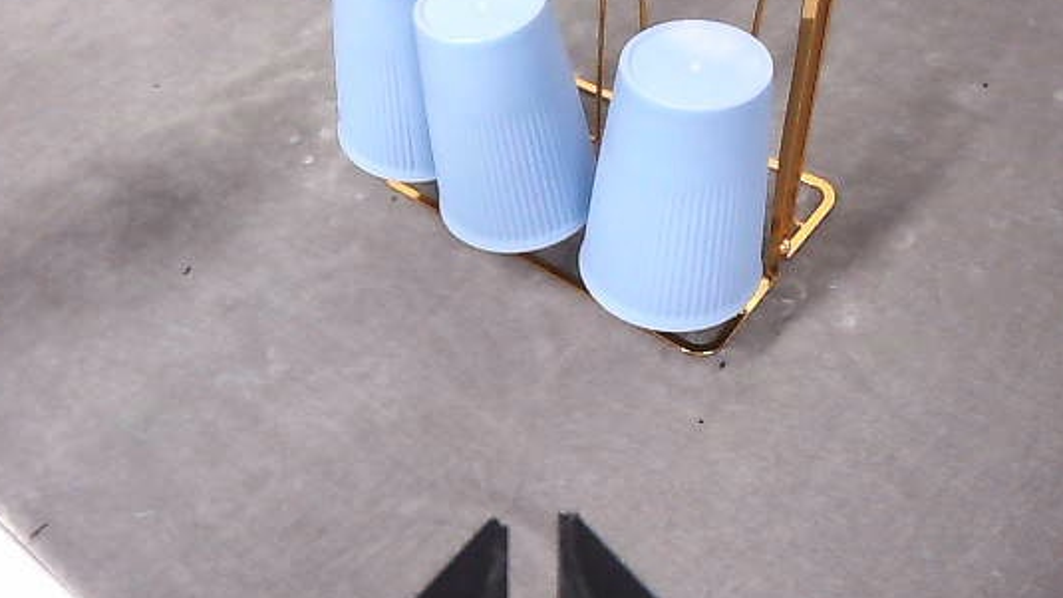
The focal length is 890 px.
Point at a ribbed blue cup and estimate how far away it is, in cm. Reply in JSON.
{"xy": [674, 241], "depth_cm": 34.7}
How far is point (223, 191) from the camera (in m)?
0.54
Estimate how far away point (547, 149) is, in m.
0.38
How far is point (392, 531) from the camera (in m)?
0.40
